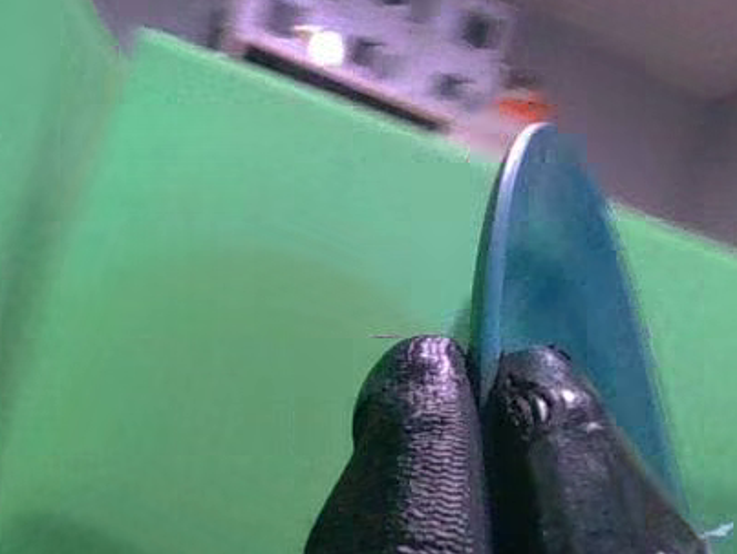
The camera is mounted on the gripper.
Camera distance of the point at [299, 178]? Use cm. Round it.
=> 41 centimeters.
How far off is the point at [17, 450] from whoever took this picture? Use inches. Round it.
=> 15 inches.
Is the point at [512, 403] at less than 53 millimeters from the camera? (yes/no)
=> No.
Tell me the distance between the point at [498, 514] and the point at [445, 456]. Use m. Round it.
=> 0.01 meters.
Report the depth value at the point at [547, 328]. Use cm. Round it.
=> 20 centimeters.
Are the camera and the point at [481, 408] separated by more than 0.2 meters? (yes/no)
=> No.
